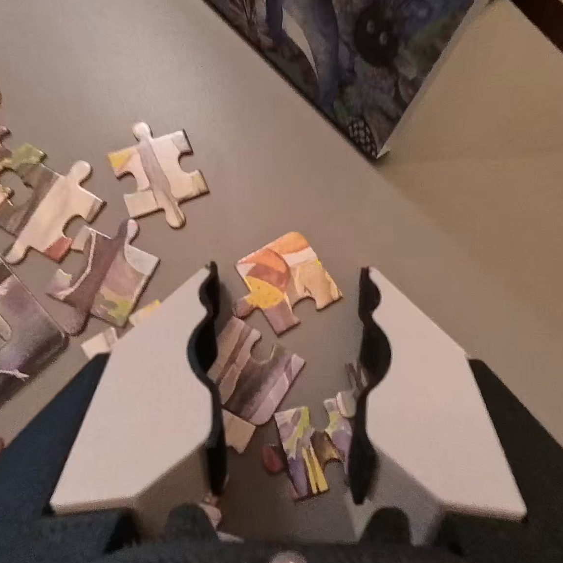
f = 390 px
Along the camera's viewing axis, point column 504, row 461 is 7 centimeters out.
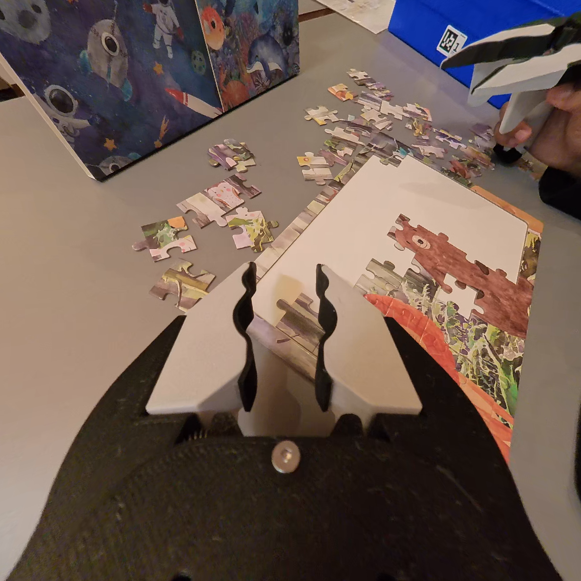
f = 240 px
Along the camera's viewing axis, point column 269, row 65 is 29 centimeters out.
